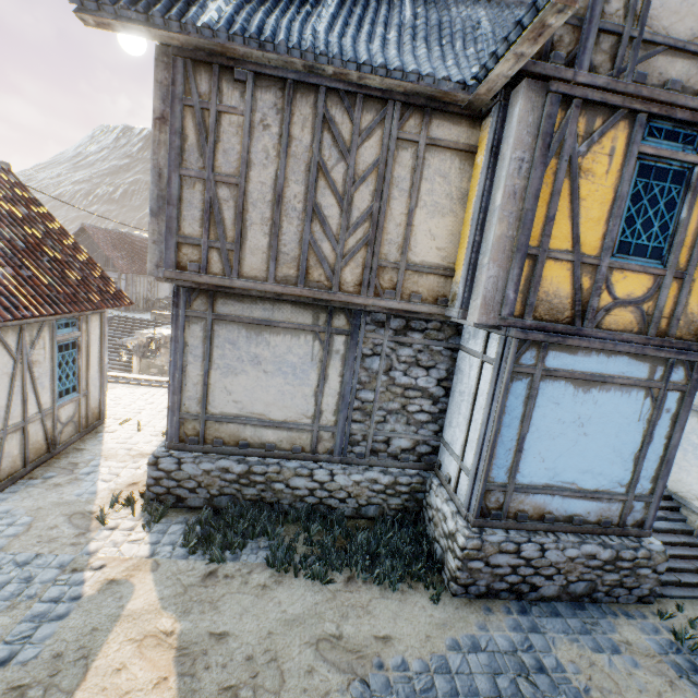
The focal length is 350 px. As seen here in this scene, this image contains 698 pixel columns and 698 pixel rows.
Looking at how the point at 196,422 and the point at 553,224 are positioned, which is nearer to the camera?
the point at 553,224

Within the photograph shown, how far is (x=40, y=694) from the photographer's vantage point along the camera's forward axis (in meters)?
3.38

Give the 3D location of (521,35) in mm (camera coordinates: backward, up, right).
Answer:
(-3674, 3301, 1820)

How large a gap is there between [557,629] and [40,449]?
9.35m

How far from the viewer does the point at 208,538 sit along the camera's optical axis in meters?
5.43

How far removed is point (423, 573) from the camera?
16.9ft

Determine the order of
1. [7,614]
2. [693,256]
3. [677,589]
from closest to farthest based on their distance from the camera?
[7,614]
[693,256]
[677,589]

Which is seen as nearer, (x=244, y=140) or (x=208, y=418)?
(x=244, y=140)

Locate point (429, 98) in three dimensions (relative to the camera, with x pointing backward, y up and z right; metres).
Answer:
(-4.92, 3.53, 1.13)

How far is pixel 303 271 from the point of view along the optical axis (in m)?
5.22

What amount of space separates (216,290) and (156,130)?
229 centimetres

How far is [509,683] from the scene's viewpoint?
4.07 metres

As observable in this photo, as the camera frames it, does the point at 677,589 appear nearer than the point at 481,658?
No

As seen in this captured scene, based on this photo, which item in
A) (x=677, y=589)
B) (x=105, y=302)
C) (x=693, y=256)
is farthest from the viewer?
(x=105, y=302)

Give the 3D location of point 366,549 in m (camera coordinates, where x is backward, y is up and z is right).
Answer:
(-5.78, -3.31, 0.30)

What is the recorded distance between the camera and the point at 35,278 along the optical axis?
22.2 ft

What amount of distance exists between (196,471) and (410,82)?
6787 millimetres

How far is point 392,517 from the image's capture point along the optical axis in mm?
6637

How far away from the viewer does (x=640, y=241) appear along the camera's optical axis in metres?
4.74

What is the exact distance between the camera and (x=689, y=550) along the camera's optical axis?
20.6 feet

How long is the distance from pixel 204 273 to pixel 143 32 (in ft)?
9.56

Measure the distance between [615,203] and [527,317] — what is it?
72.7 inches

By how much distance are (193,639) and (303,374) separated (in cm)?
375
